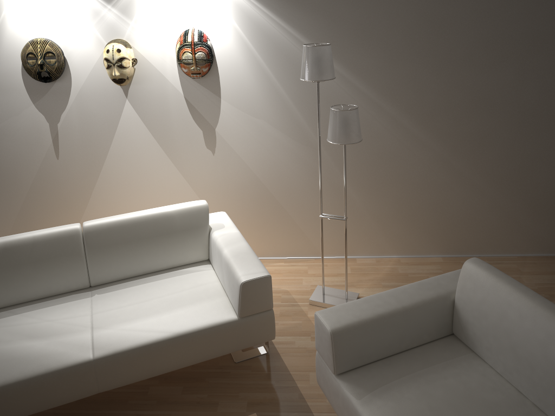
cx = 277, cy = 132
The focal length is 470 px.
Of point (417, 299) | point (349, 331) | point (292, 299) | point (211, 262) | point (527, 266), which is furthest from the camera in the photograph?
point (527, 266)

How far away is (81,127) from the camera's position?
3.49 meters

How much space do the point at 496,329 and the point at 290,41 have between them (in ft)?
6.84

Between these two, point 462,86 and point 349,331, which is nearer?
point 349,331

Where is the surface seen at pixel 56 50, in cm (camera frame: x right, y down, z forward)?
(-154, -57, 331)

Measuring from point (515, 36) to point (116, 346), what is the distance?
298cm

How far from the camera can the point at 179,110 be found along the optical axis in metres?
3.41

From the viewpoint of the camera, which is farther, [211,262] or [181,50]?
[181,50]

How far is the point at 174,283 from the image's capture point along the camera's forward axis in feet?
8.82

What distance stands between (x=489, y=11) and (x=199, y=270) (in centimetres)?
247

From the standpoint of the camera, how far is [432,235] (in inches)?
139

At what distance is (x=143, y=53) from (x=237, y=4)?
0.74 meters

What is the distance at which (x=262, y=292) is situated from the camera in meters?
2.40

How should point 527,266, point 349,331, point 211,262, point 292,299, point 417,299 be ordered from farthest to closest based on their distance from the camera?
point 527,266 > point 292,299 > point 211,262 > point 417,299 > point 349,331

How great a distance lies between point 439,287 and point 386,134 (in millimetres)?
1346

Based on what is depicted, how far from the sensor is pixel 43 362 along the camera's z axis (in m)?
2.14

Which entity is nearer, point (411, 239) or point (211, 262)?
point (211, 262)

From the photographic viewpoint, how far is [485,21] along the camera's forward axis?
3.12 m

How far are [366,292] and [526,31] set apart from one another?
2026 mm

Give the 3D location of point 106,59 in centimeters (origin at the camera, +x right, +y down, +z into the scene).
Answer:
(-116, -50, 323)

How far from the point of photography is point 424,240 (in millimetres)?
3554

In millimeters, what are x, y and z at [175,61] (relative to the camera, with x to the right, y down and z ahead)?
(-714, -494, 3316)

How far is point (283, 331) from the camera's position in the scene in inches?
112
